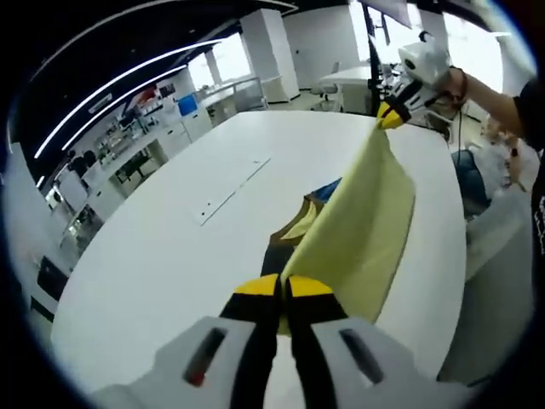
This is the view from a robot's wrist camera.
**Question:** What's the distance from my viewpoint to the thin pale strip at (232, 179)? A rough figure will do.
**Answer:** roughly 0.53 metres

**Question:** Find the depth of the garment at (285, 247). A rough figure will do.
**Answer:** roughly 0.32 metres

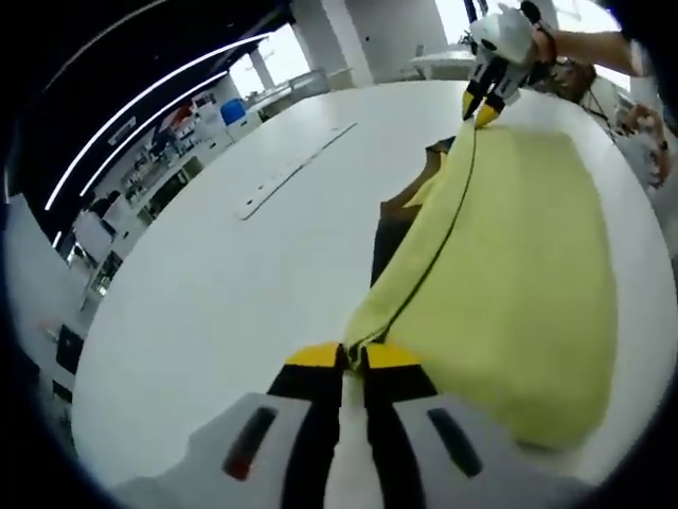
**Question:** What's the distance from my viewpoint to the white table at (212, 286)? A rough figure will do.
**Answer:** roughly 0.22 metres

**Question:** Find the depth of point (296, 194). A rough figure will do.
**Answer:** roughly 0.28 metres

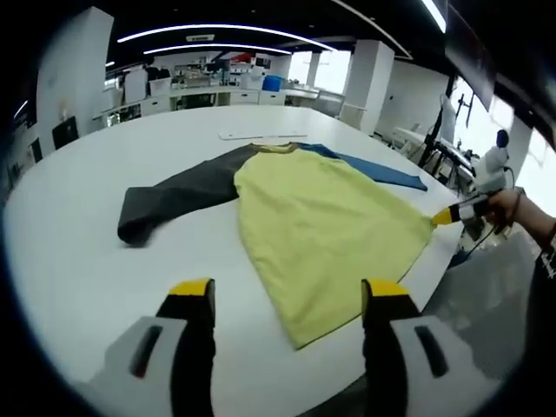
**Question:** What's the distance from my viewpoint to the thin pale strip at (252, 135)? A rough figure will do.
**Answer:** roughly 0.54 metres

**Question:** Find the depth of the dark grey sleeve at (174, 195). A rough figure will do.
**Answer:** roughly 0.24 metres

